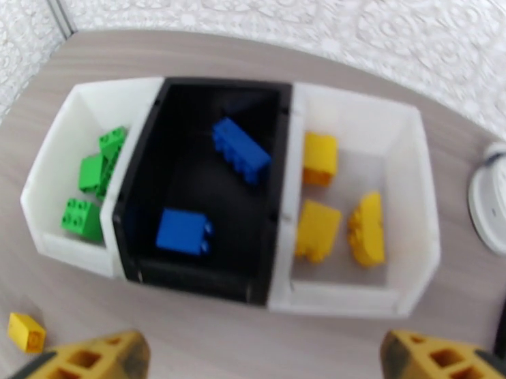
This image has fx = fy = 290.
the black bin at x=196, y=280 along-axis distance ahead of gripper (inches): 4.0
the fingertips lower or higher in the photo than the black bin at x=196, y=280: lower
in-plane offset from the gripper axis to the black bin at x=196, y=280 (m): 0.056 to the left, 0.056 down
